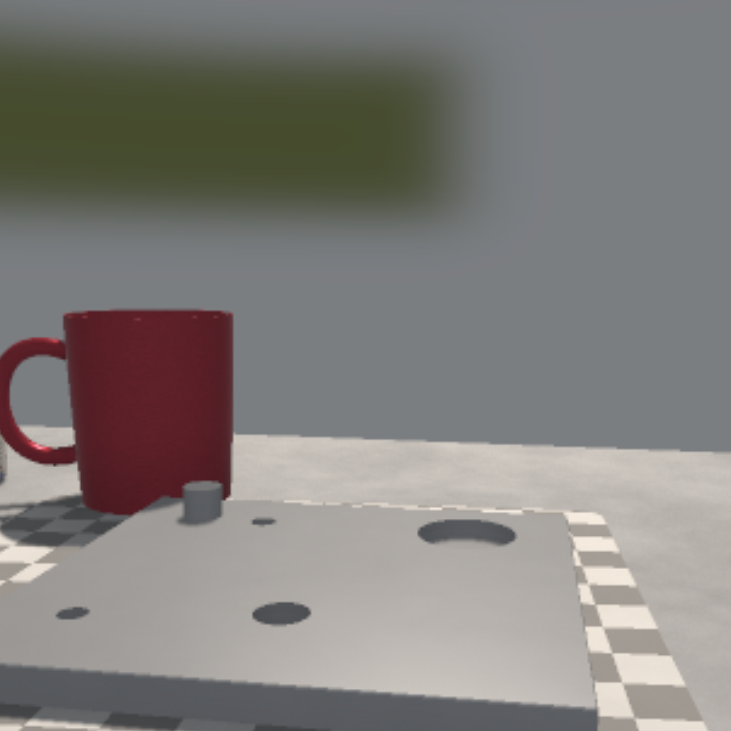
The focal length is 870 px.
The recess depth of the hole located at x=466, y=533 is 9 mm.
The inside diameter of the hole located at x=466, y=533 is 44 mm.
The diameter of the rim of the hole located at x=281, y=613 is 20 mm.
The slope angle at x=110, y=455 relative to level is 87 deg.
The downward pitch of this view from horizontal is 7 deg.
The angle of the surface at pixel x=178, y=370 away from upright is 2 deg.
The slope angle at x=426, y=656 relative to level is 0 deg.
